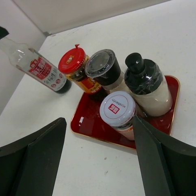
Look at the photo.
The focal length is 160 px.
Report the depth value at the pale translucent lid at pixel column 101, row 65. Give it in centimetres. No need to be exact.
~27 centimetres.
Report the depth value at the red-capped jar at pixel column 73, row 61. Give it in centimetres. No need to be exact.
~32 centimetres.
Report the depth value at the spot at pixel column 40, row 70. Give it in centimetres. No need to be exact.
~43 centimetres.
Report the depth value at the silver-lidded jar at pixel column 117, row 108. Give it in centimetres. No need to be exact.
~26 centimetres.
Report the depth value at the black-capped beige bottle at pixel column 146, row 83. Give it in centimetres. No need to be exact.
~24 centimetres.
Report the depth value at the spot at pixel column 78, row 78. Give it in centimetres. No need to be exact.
~33 centimetres.
